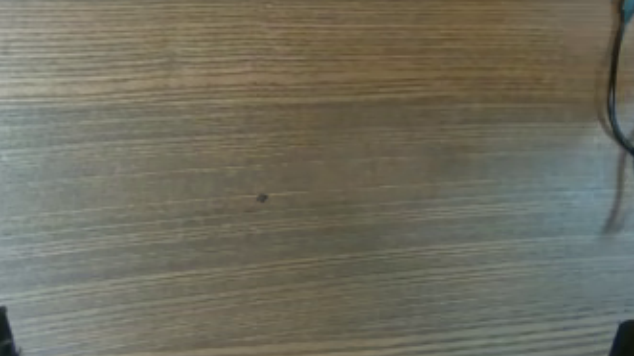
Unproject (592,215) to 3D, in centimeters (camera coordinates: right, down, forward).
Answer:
(15.8, 2.1, 35.7)

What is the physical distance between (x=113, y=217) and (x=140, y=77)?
6.9 centimetres

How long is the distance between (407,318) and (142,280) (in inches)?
5.40

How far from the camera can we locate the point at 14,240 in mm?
292

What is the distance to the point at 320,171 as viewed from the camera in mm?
322

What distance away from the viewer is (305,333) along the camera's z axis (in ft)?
1.061

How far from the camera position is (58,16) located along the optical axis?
0.956ft

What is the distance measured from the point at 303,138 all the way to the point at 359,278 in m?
0.078

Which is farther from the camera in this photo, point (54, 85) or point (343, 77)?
point (343, 77)

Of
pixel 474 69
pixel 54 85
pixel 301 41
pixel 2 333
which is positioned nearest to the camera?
pixel 2 333

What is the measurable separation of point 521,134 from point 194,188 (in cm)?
18.1

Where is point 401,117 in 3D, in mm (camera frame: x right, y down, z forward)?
(45, -33, 330)

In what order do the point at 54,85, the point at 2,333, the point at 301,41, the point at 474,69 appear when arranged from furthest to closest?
the point at 474,69
the point at 301,41
the point at 54,85
the point at 2,333

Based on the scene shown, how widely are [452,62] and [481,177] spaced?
6.5 centimetres

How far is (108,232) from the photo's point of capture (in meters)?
0.301

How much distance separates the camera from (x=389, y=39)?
12.87 inches

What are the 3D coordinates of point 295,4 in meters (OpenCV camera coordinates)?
(-0.011, -0.090, 0.315)

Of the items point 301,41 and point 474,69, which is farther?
point 474,69

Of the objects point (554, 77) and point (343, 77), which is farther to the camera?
point (554, 77)

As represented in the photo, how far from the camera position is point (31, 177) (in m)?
0.292

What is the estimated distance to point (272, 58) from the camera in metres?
0.314

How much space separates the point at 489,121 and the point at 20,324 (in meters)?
0.257

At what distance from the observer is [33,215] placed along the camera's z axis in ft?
0.961
